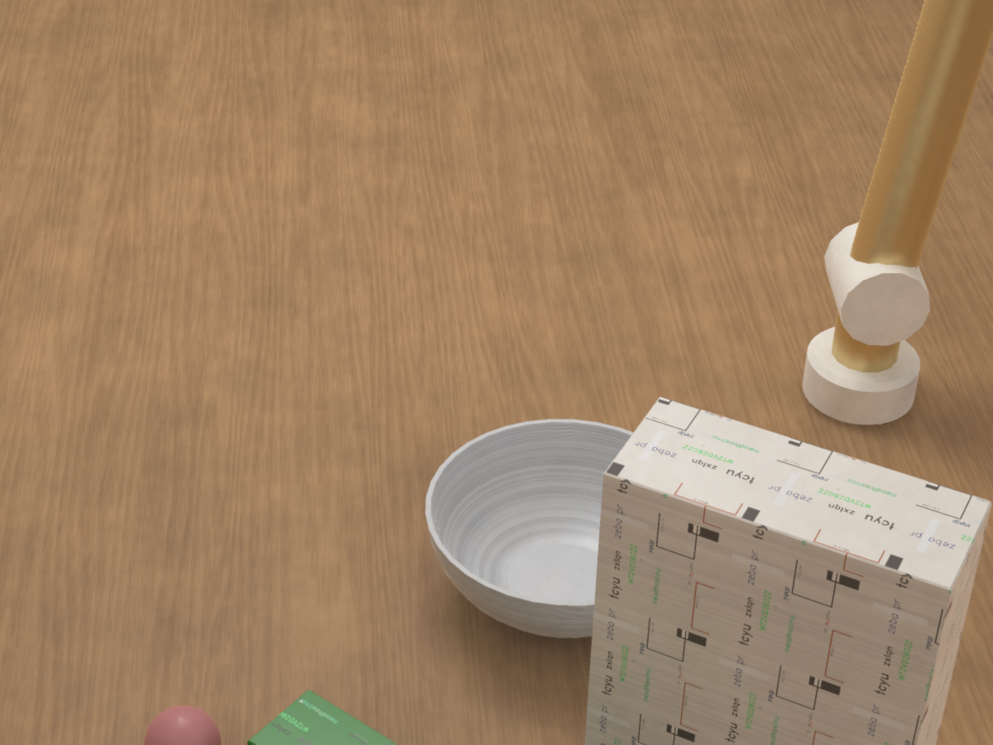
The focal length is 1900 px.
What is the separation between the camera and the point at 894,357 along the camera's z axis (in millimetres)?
1240

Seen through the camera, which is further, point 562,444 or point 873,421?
point 873,421

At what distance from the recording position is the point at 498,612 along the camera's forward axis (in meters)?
1.043

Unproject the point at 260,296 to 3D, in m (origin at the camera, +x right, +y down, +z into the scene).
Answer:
(-0.169, -0.054, 1.354)

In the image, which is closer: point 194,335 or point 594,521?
point 594,521

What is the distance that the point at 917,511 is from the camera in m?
0.840

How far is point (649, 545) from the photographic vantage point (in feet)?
2.848

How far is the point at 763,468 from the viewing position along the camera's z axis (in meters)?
0.862

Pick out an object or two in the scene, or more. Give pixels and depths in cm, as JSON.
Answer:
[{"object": "bowl", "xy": [525, 521], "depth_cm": 115.0}]

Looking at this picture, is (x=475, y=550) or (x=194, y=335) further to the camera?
(x=194, y=335)

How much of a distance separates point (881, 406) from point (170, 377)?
472 mm

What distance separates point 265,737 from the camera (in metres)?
0.972

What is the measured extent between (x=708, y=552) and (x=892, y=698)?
10.5 cm

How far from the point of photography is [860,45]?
5.521 feet

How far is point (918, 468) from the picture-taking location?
1213mm

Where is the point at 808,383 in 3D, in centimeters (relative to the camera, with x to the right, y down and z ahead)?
(20.7, 0.7, 125.8)

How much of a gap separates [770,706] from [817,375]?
15.59 inches

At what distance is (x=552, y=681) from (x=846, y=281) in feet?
1.077
